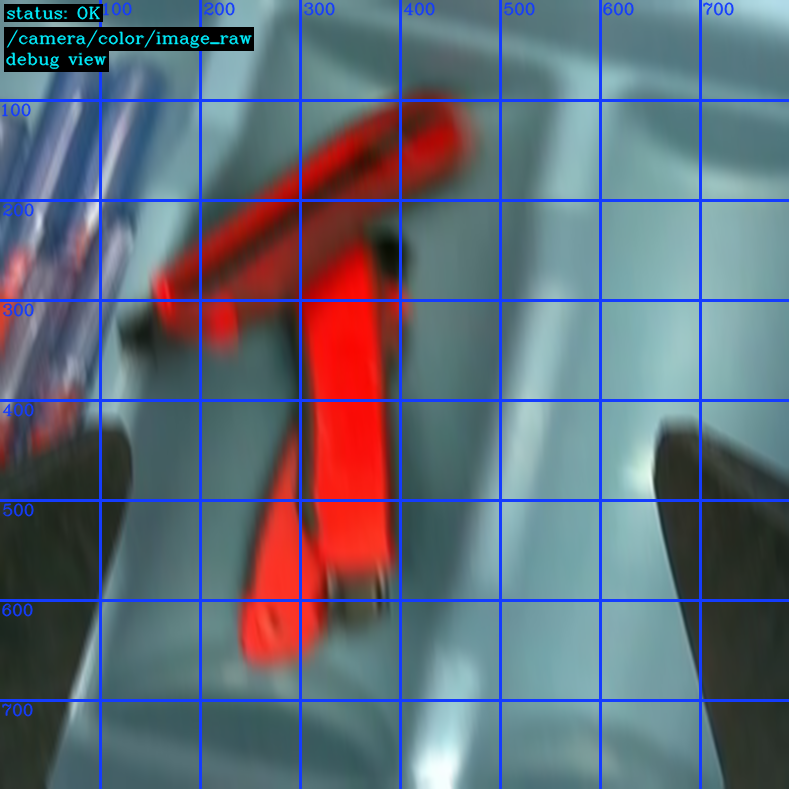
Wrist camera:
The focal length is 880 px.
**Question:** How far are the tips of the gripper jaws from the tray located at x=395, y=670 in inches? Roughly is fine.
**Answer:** 7

